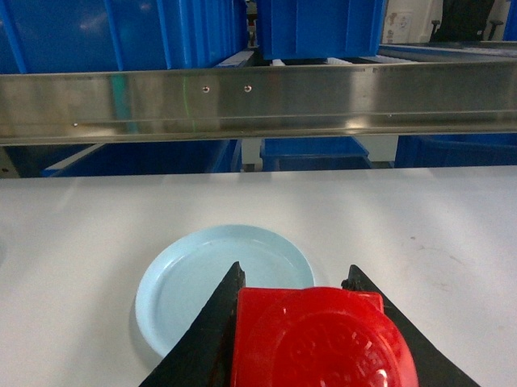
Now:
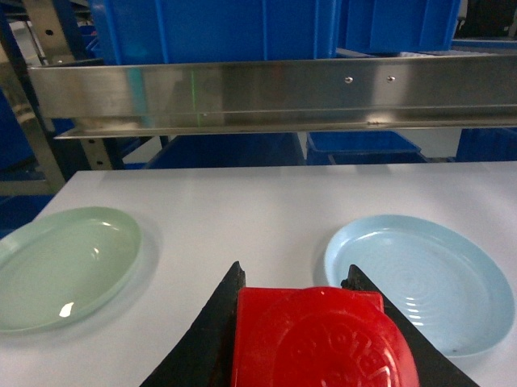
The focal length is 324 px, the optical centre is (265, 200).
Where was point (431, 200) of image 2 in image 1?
[299, 209]
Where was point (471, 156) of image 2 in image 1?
[404, 161]
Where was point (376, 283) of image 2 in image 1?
[198, 295]
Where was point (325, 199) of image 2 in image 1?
[193, 208]
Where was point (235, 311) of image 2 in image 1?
on the gripper
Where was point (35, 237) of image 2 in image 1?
out of view
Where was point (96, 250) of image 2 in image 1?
out of view
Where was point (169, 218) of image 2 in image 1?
[30, 228]
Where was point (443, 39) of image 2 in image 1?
[368, 46]
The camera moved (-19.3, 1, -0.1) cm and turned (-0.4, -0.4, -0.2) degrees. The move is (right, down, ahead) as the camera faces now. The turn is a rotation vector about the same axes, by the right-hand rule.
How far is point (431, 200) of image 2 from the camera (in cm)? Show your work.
Same point in image 1: (299, 209)
Lens distortion: small
With the camera's turn undone = (299, 209) rotated by (0.4, 0.4, 0.2) degrees = (301, 207)
Shift in x = 301 - 431 = -130 px
Pixels from centre = 301 - 265 = 36 px
Depth = (focal length * move right - pixels from centre * move ahead) / shift = (324 * (-19.3) - 36 * (-0.1)) / (-130) = (-6253.2 - (-3.6)) / (-130) = -6249.6 / (-130) = 48.1 cm
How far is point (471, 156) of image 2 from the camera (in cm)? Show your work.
Same point in image 1: (404, 161)
Lens distortion: small
With the camera's turn undone = (404, 161) rotated by (0.4, 0.4, 0.2) degrees = (407, 159)
Shift in x = 407 - 471 = -64 px
Pixels from centre = 407 - 265 = 142 px
Depth = (focal length * move right - pixels from centre * move ahead) / shift = (324 * (-19.3) - 142 * (-0.1)) / (-64) = (-6253.2 - (-14.2)) / (-64) = -6239 / (-64) = 97.5 cm
